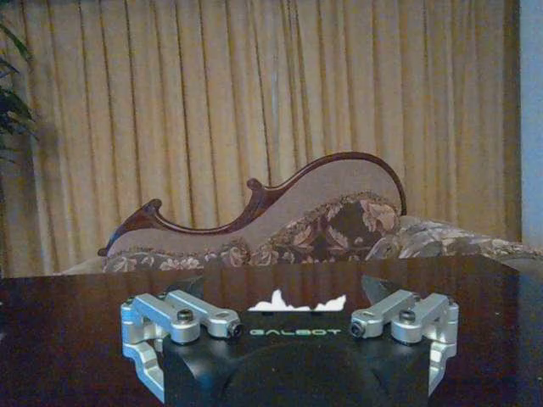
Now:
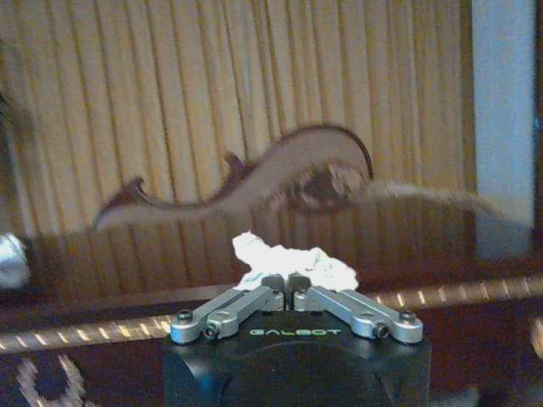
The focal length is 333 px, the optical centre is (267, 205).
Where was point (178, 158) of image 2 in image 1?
[199, 181]
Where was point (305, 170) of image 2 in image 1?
[332, 199]
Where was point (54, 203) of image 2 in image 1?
[71, 220]
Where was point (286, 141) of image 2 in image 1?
[313, 167]
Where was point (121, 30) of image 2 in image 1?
[151, 51]
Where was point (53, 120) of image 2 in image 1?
[77, 137]
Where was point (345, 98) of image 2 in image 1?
[376, 126]
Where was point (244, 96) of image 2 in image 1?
[271, 120]
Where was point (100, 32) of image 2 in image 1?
[130, 52]
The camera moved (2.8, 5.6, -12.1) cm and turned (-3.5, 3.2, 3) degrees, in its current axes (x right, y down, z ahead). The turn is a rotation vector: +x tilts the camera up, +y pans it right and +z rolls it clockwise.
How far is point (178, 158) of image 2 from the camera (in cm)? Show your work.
In image 1: (199, 181)
Lens distortion: small
With the camera's turn undone = (199, 181) rotated by (3.5, -3.2, -3) degrees = (177, 164)
Disparity in y = 164 − 158 = 6 px, too small to triangulate
Depth by eye ≈ 241.7 cm
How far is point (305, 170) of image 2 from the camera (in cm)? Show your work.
In image 1: (332, 199)
Lens distortion: small
With the camera's turn undone = (332, 199) rotated by (3.5, -3.2, -3) degrees = (312, 176)
Disparity in x = 312 − 305 = 7 px, too small to triangulate
Depth by eye ≈ 167.9 cm
